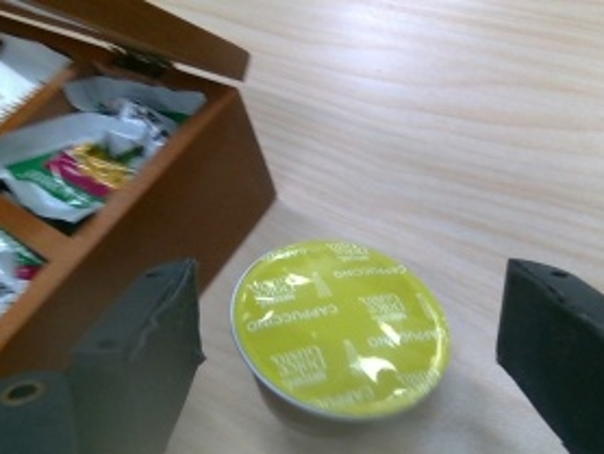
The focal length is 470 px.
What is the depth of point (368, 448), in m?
0.130
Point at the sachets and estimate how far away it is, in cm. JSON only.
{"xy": [70, 153], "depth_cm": 14.3}
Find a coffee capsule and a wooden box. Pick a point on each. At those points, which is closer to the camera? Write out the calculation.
Coffee capsule: at (342, 326), depth ≈ 9.8 cm
Wooden box: at (207, 183), depth ≈ 14.4 cm
Compare the depths: 9.8 < 14.4
Closer to the camera: coffee capsule
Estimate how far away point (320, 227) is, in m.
0.170
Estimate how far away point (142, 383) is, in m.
0.069
